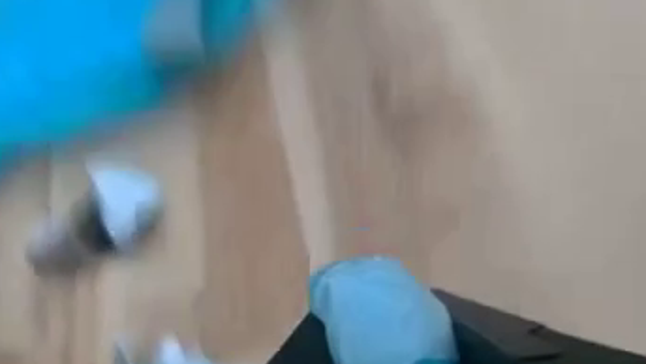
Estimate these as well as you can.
How much distance lies between the spot at <466, 79> and the spot at <218, 226>, point to point in inches? Round it.
5
Say the depth of the spot at <367, 124>. [inches] Round it.
11
Need depth of the spot at <218, 226> from the camera. [inches] Round it.
11
I wonder if the spot at <62, 342> is further away from the camera than the spot at <502, 233>. Answer yes or no.
yes
From this vantage point, how far off is the spot at <374, 119> in inches? Round it.
11
